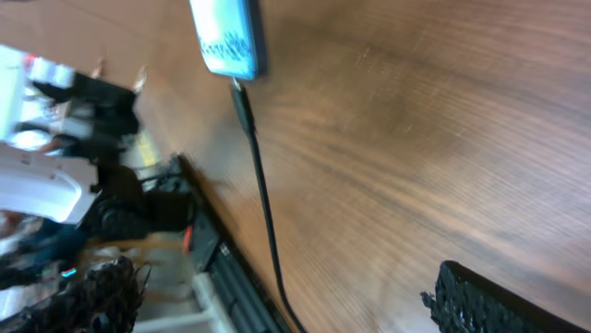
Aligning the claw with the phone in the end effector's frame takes 2.8cm to the left and 7.3cm up.
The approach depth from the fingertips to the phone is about 7.1cm.
